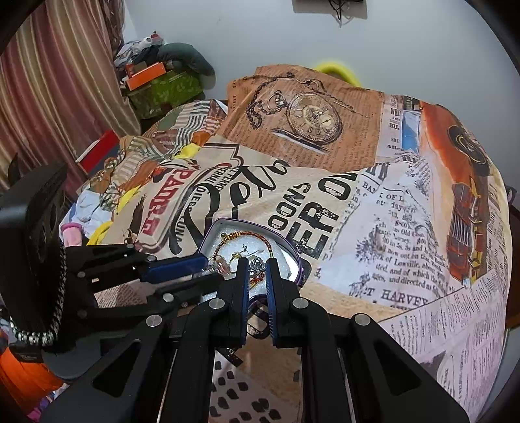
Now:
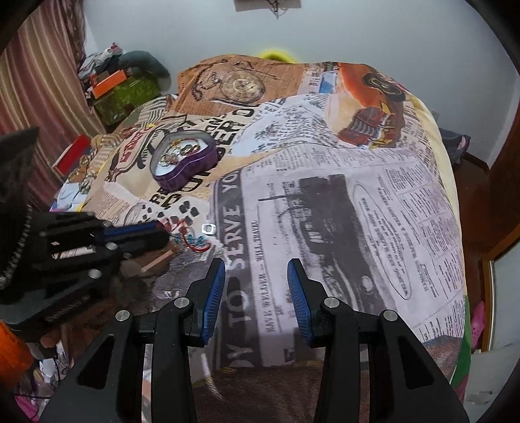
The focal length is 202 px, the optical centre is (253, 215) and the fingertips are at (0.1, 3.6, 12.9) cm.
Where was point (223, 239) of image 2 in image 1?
out of view
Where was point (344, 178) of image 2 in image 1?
[443, 356]
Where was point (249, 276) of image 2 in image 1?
out of view
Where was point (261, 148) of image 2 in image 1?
[363, 283]
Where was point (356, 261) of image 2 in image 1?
out of view
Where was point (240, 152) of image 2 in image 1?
[334, 280]
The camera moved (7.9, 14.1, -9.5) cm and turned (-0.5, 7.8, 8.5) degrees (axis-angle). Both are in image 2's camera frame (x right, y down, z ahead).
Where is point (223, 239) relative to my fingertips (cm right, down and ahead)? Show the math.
Same point in image 1: out of view, so can't triangulate
Depth by eye ≈ 16.9 cm
Right of the camera = (x − centre x) × depth ÷ focal length = (223 − 253) × 16.9 ÷ 202 = -2.5 cm
Down from the camera = (y − centre y) × depth ÷ focal length = (239 − 215) × 16.9 ÷ 202 = 2.0 cm
From the fingertips = (right, down, depth) − fingertips = (-2.5, 2.0, 16.9) − (0.1, 3.6, 12.9) = (-2.6, -1.6, 4.0) cm
Would the fingertips close on that exact spot? no
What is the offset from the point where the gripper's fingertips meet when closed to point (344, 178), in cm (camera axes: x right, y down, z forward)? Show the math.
Same point in image 1: (443, 356)
Lens distortion: too large to triangulate
Depth by eye ≈ 20.1 cm
Right of the camera ≈ 10.0 cm
Down from the camera ≈ -4.0 cm
From the fingertips = (right, down, depth) − fingertips = (10.0, -4.0, 20.1) − (0.1, 3.6, 12.9) = (9.9, -7.6, 7.2) cm
Would the fingertips close on that exact spot? no
